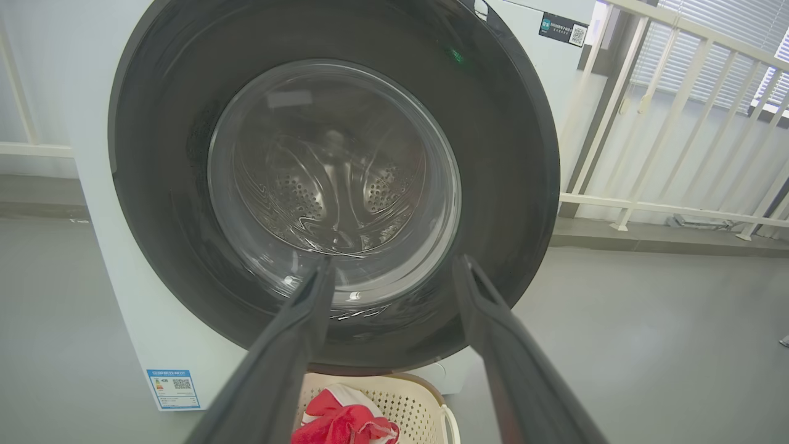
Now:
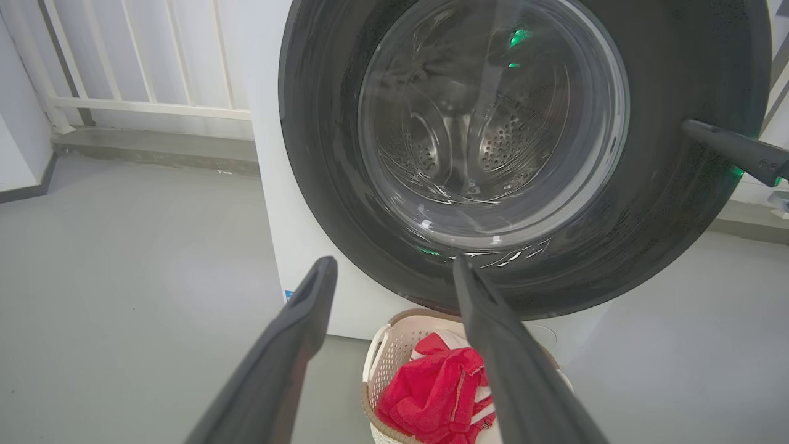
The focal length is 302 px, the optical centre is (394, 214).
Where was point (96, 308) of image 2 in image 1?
out of view
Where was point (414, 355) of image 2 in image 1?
[305, 418]
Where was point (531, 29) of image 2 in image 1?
[382, 91]
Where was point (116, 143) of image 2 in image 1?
out of view
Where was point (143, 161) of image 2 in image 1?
out of view
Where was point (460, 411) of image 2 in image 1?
out of view
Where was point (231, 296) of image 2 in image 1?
[81, 381]
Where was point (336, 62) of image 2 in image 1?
[178, 119]
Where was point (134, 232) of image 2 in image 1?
out of view
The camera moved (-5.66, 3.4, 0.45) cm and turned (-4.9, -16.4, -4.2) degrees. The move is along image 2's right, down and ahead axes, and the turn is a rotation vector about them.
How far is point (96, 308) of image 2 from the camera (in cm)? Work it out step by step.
Match in image 1: out of view, so can't triangulate
Depth by eye: about 65.6 cm
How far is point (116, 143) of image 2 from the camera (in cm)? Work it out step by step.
Match in image 1: out of view, so can't triangulate
Depth by eye: about 119.0 cm
